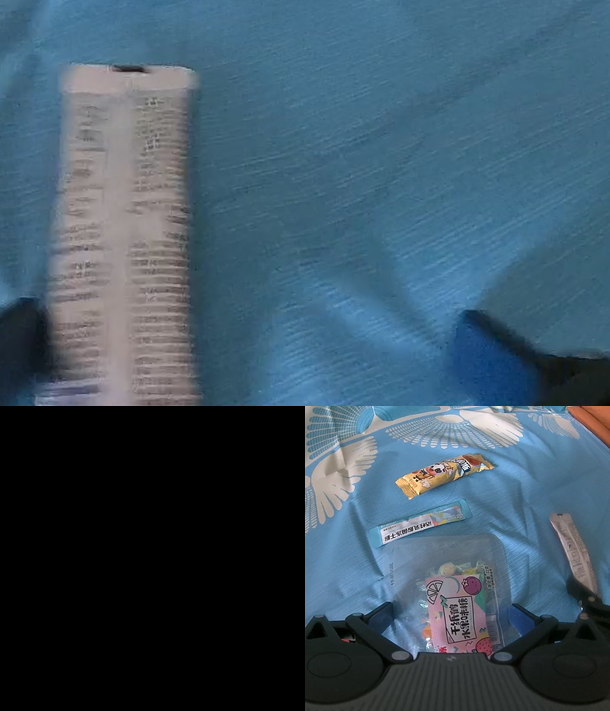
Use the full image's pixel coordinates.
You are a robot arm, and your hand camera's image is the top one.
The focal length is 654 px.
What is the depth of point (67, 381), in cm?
13.7
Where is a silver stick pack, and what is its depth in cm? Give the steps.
Position in the image: (127, 238)
Edges: (47, 285), (188, 285)
Apparent size = 188 - 47 = 141 px
Actual size ≈ 3.5 cm
Depth = focal length · actual size / apparent size = 654 · 3.5 / 141 = 16.2 cm
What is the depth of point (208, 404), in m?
0.14
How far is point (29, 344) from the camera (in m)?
0.13
